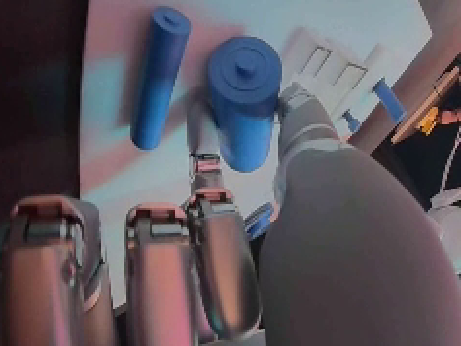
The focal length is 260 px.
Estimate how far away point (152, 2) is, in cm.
7.8
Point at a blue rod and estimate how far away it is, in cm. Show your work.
Location: (158, 74)
Endpoints: (144, 150), (173, 11)
Apparent size = √((173 - 144)² + (150 - 11)²) = 142 px
Real size ≈ 4.9 cm
Depth = focal length × real size / apparent size = 260 × 4.9 / 142 = 9.0 cm
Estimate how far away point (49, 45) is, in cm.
6.6
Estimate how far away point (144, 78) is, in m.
0.087
